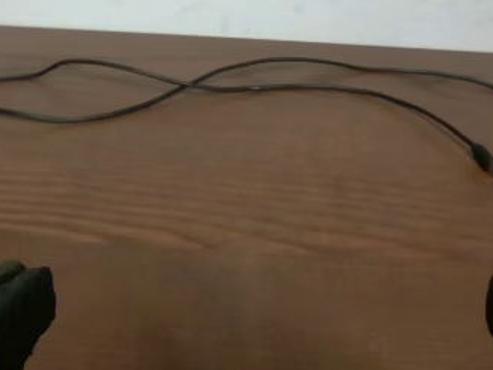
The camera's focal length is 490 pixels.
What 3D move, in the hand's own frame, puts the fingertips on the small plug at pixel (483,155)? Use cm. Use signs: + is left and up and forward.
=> [-17.4, -13.4, 28.1]
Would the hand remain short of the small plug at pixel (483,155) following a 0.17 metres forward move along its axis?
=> Yes
